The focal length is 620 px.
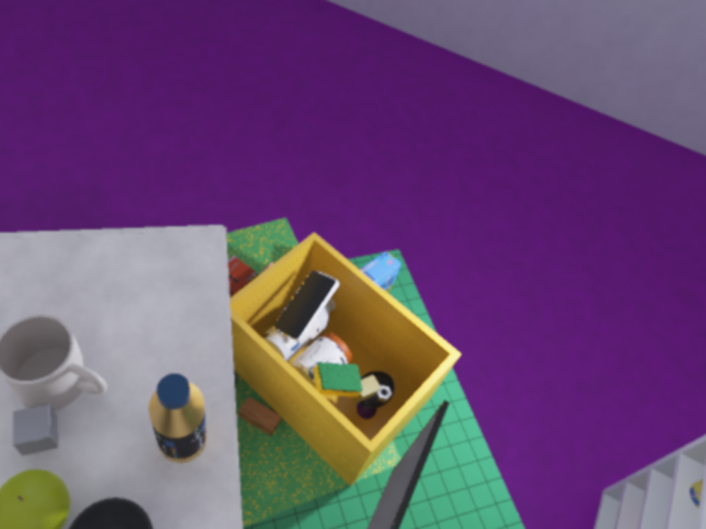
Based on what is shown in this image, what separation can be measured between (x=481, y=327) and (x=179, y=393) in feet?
6.430

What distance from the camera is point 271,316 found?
1.389m

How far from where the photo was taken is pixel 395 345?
131.5 cm

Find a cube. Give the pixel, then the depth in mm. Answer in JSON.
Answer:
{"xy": [35, 430], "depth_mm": 615}

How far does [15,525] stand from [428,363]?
851mm

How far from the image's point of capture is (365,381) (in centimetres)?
123.7

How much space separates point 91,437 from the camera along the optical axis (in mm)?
655

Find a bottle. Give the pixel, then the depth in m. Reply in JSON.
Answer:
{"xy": [179, 419], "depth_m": 0.571}

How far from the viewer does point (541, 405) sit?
2265 mm

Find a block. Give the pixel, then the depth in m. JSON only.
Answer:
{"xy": [259, 416], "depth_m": 1.252}

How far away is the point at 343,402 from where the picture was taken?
1330mm

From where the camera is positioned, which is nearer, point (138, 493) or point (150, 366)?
point (138, 493)

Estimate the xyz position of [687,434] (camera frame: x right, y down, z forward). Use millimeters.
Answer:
(1163, 595, 2298)

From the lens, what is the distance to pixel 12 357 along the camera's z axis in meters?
0.653

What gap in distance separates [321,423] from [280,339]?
183 millimetres

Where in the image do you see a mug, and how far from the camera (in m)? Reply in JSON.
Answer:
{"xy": [38, 358], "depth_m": 0.687}

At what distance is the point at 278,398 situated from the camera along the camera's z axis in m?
1.233

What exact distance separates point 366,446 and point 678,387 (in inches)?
69.97

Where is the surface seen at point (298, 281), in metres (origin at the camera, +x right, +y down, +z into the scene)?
(-0.122, 0.040, 1.381)

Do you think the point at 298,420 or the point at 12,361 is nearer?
the point at 12,361

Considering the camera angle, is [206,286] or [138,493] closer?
[138,493]
